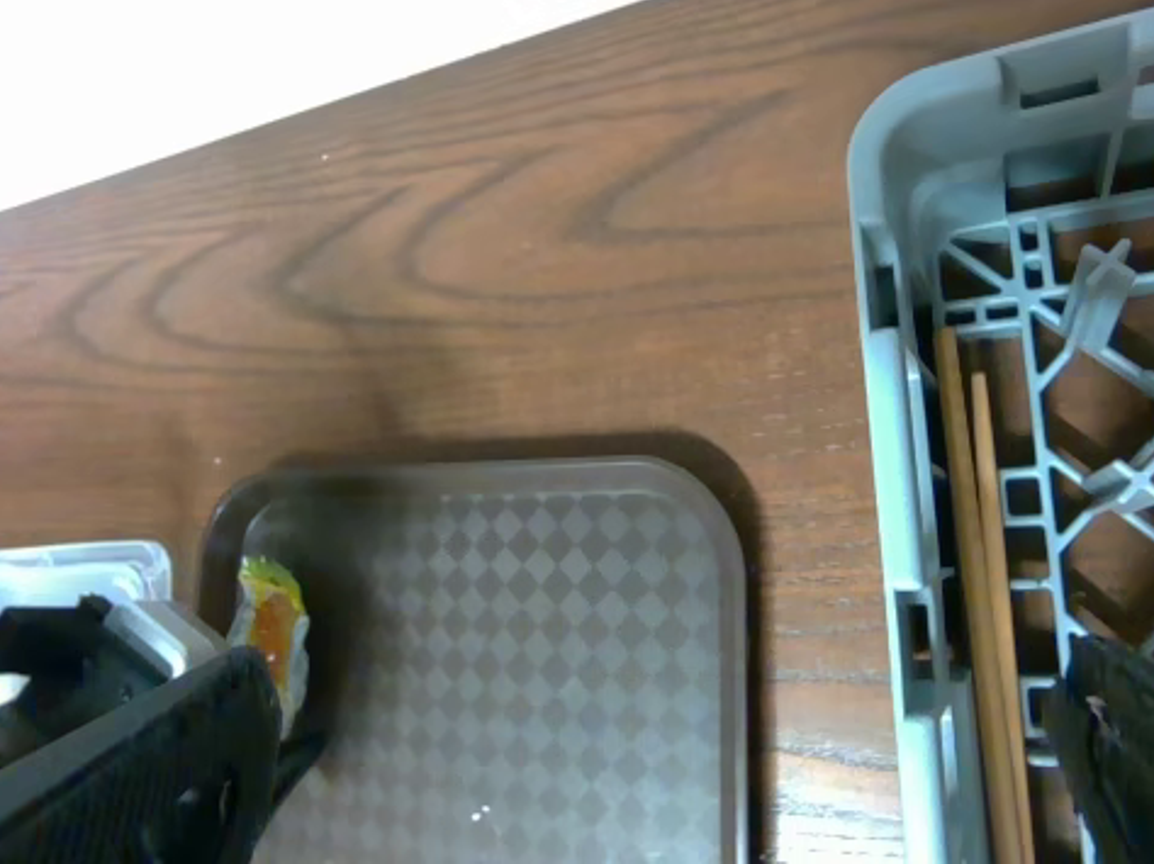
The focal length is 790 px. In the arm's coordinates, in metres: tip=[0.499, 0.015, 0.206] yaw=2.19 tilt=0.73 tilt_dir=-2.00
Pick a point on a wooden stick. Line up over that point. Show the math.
Wooden stick: pixel (996, 750)
Where the gripper would land: (895, 617)
Gap right in the image ≈ 0.032 m
Gap up in the image ≈ -0.039 m
Image right, in the arm's axes = (cos(yaw), sin(yaw)) = (cos(2.19), sin(2.19)) = (-0.580, 0.814)
Image up, in the arm's axes = (-sin(yaw), cos(yaw)) = (-0.814, -0.580)
Move = gap right × image right + gap up × image up = 0.032 × (-0.580, 0.814) + (-0.039) × (-0.814, -0.580) = (0.013, 0.049) m
Target = tip + move = (0.499, 0.015) + (0.013, 0.049) = (0.512, 0.064) m
Distance to move = √(0.013² + 0.049²) = 0.051 m
Already lined up (within 0.02 m)? 0.051 ≥ 0.02, so no
